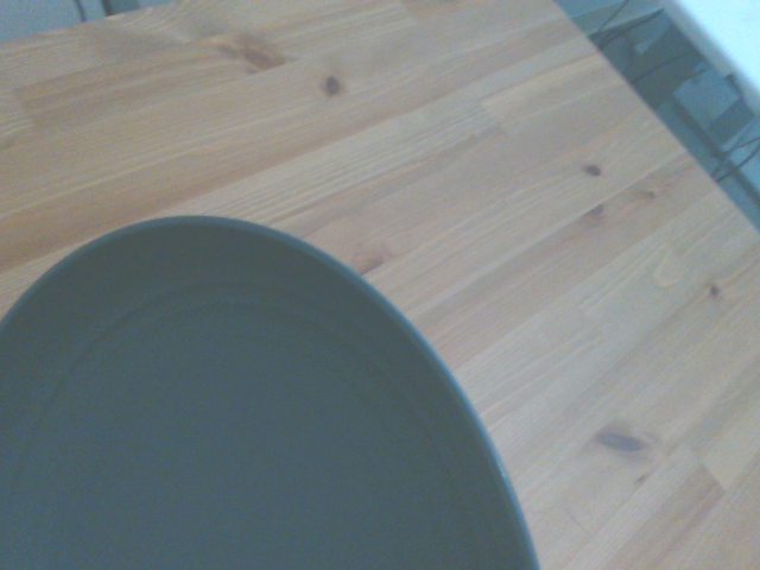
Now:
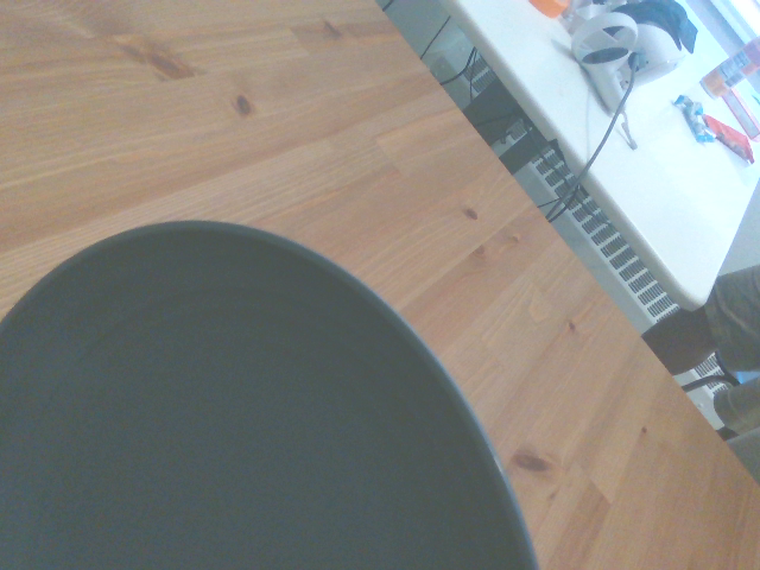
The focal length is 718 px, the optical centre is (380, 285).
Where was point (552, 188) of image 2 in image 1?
out of view
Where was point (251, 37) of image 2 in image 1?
[351, 15]
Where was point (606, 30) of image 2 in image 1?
out of view
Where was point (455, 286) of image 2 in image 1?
[554, 252]
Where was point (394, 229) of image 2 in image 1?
[486, 196]
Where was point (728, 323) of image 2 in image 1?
out of view
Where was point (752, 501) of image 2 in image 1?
out of view
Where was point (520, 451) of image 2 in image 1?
[608, 429]
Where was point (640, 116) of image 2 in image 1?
out of view
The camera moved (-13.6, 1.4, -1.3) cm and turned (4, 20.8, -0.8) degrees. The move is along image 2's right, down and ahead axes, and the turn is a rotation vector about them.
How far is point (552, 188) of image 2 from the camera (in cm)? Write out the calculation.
In image 1: out of view, so can't triangulate
Depth by eye ~ 229.9 cm
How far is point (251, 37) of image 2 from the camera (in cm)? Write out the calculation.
In image 1: (351, 15)
Lens distortion: small
Without the rotation = (351, 15) rotated by (-4, -20.8, 0.8) degrees = (82, 49)
Shift in x = 82 - 251 = -169 px
Pixels from centre = 82 - 380 = -298 px
Depth = (focal length * move right - pixels from centre * move ahead) / shift = (718 * (-13.6) - (-298) * (-1.3)) / (-169) = (-9764.8 - 387.4) / (-169) = -10152.2 / (-169) = 60.1 cm
